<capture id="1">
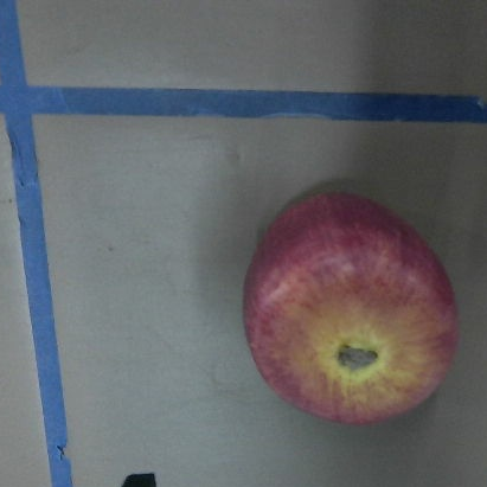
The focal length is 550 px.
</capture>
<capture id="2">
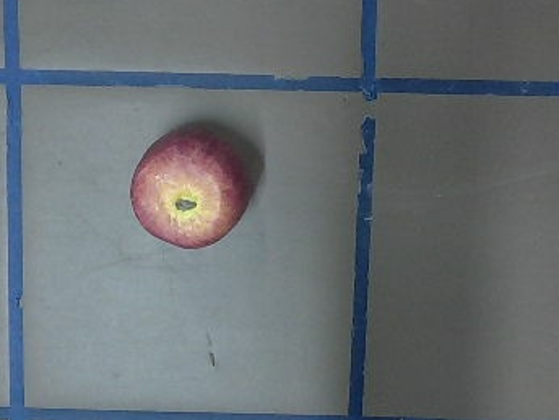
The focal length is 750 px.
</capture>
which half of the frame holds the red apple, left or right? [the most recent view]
left
